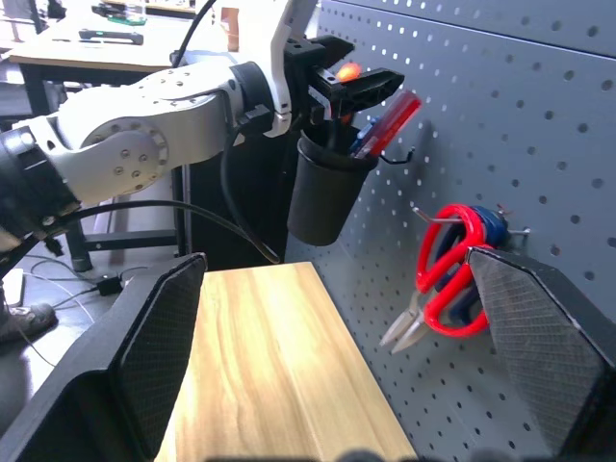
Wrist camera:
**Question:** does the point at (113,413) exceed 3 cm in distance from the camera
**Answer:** Yes

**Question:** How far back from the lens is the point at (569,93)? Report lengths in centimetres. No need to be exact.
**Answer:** 21

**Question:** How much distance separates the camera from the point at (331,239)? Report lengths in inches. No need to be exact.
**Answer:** 16

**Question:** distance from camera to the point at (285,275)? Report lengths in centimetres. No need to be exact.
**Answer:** 60

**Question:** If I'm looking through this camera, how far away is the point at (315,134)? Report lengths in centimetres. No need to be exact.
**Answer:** 36

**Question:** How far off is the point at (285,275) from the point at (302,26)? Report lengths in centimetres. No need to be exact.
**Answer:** 41

